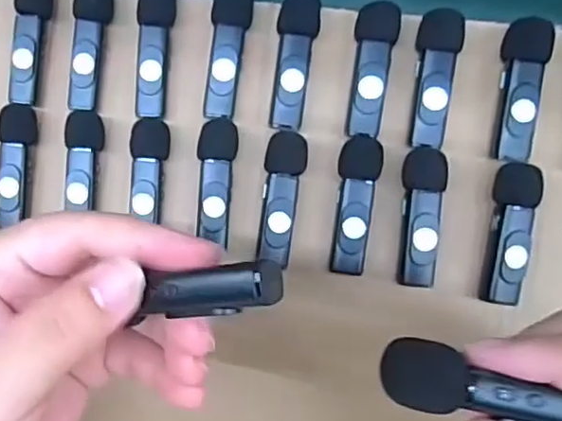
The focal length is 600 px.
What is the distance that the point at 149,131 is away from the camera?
29.3 centimetres

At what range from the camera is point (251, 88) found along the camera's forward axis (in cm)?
31.3

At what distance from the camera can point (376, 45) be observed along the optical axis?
0.301m

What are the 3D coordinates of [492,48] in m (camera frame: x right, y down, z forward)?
(0.095, -0.076, 0.314)

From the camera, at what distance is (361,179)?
0.981 feet

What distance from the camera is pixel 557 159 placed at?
12.54 inches

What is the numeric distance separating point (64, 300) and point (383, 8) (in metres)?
0.214

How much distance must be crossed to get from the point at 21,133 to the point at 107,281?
0.166 meters

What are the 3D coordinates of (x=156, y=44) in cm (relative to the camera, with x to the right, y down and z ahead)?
(-6.3, -8.2, 29.5)

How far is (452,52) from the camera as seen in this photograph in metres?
0.303

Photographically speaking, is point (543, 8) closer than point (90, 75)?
No

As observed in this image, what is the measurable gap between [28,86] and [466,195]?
8.74 inches

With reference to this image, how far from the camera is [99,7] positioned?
0.963ft

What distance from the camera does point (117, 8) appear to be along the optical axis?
30.4 cm

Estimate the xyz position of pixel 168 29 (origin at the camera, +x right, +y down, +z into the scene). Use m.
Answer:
(-0.057, -0.090, 0.297)

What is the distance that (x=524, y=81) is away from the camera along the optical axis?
11.93 inches

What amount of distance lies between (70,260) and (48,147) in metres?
0.148

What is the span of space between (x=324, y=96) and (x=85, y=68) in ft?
0.393

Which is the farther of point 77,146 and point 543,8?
point 543,8

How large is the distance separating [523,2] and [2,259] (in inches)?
10.73
